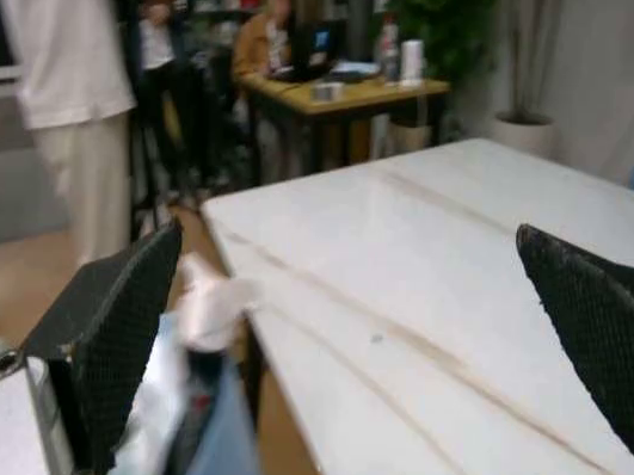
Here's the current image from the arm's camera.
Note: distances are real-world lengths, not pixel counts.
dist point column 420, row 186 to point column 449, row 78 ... 2.13 meters.
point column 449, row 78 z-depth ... 2.68 meters.
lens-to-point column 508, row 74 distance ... 2.66 meters.
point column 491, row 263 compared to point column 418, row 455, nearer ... Point column 418, row 455.
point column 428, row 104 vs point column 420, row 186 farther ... Point column 428, row 104.
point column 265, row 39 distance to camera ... 2.39 meters.
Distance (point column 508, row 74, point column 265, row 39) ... 1.66 meters.
